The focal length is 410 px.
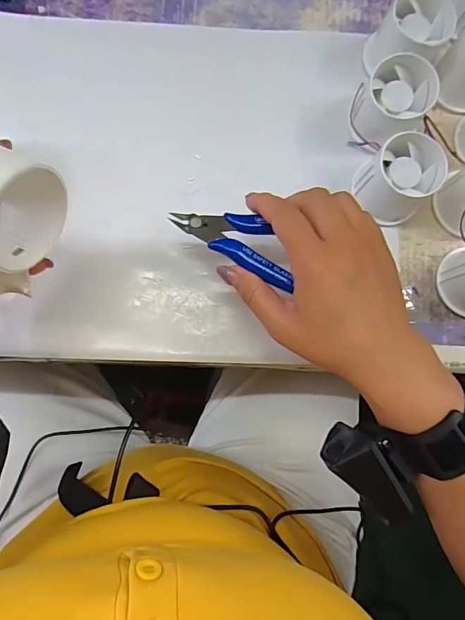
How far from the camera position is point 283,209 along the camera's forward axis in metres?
0.261

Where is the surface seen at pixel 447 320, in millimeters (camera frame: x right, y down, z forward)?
(176, 9, 332)

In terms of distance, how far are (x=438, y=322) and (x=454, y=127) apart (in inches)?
6.72

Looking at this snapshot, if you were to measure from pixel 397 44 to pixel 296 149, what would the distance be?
0.350 ft

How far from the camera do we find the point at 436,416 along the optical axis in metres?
0.233

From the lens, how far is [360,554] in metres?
0.457

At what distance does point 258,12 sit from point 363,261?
27.1cm

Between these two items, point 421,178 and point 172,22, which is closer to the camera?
point 421,178

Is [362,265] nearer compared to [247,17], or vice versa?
[362,265]

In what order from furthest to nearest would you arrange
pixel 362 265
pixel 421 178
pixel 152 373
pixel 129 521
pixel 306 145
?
pixel 152 373 > pixel 306 145 > pixel 421 178 > pixel 129 521 > pixel 362 265

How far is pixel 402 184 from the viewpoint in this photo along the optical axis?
1.005ft

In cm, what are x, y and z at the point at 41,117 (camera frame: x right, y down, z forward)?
(-16.0, -16.1, 33.9)

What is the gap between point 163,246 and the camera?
0.328 m

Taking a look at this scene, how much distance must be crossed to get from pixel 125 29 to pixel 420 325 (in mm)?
358

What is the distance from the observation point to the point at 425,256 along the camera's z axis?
1.112 feet

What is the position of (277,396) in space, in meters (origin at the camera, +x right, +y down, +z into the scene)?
(0.050, 0.096, 0.450)

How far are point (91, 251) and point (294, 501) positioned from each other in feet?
1.036

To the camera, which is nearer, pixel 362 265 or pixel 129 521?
pixel 362 265

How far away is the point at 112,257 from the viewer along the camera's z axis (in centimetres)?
32.3

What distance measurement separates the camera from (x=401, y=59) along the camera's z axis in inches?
12.04

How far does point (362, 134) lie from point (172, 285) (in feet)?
0.651

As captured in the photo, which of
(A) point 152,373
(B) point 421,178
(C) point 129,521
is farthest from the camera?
(A) point 152,373

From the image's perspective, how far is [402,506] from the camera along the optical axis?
25.9 centimetres
